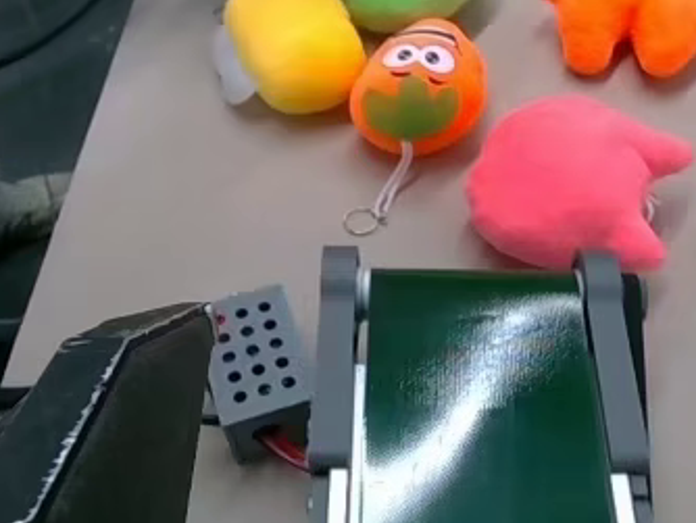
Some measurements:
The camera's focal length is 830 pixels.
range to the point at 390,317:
30.8 centimeters
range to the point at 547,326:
30.5 centimeters
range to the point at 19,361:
36.8 centimeters
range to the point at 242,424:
32.4 centimeters
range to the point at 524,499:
26.5 centimeters
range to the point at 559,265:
36.5 centimeters
